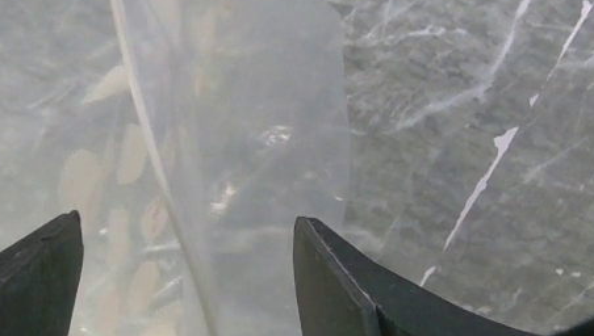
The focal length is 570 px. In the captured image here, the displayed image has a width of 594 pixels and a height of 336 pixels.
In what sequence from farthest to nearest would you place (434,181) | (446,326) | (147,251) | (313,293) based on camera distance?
(434,181), (147,251), (313,293), (446,326)

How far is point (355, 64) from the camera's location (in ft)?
1.364

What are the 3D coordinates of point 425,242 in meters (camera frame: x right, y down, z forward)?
(0.083, 0.049, 0.395)

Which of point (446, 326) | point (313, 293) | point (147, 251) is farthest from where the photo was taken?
point (147, 251)

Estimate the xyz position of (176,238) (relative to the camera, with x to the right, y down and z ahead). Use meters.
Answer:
(-0.081, 0.047, 0.378)

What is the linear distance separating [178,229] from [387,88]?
0.176 metres

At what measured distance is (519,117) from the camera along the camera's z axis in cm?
42.0

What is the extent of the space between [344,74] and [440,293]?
161mm

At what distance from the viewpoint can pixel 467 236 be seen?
0.399 m

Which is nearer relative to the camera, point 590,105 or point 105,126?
point 105,126

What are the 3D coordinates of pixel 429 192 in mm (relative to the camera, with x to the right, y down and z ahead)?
(87, 16, 403)

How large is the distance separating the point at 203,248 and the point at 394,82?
178mm

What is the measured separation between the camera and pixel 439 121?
1.357 ft

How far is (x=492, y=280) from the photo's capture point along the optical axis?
1.296 feet

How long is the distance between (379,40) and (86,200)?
0.237 metres

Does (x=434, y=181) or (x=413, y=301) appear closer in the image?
(x=413, y=301)

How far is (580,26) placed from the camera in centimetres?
43.8

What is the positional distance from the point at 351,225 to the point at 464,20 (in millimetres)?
172

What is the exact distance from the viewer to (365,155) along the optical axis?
403 mm

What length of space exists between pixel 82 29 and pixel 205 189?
152mm

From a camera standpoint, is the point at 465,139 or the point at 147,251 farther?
the point at 465,139

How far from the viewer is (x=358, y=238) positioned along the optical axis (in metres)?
0.391

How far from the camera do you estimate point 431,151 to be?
409 millimetres
